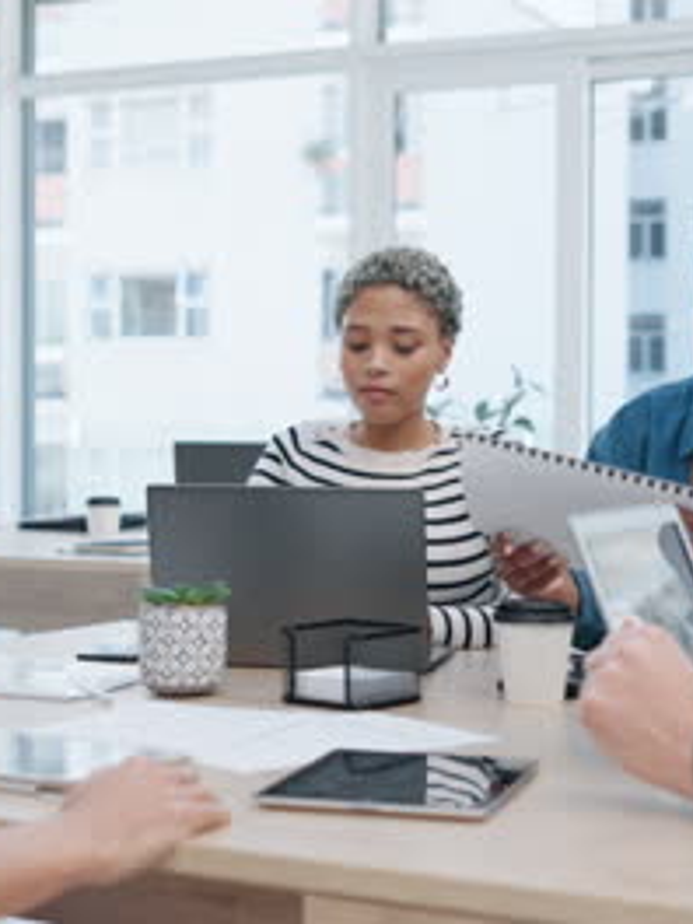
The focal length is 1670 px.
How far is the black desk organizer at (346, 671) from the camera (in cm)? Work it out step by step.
Endpoints: (285, 670), (421, 673)
Physical span ≈ 14.6 cm
Apparent span = √((421 − 285)² + (673 − 670)²) = 136 px
Distance = focal length × physical span / apparent span = 1670 × 14.6 / 136 = 179.3 cm
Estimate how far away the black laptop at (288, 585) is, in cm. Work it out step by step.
Endpoints: (148, 575), (426, 579)
Physical span ≈ 31.4 cm
Apparent span = √((426 − 148)² + (579 − 575)²) = 278 px
Distance = focal length × physical span / apparent span = 1670 × 31.4 / 278 = 188.6 cm
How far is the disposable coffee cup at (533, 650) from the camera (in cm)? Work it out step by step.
Endpoints: (533, 600), (533, 704)
Physical span ≈ 10.6 cm
Apparent span = 704 − 600 = 104 px
Distance = focal length × physical span / apparent span = 1670 × 10.6 / 104 = 170.2 cm
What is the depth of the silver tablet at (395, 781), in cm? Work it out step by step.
Endpoints: (280, 777), (519, 790)
Physical span ≈ 18.3 cm
Apparent span = √((519 − 280)² + (790 − 777)²) = 239 px
Distance = focal length × physical span / apparent span = 1670 × 18.3 / 239 = 127.9 cm
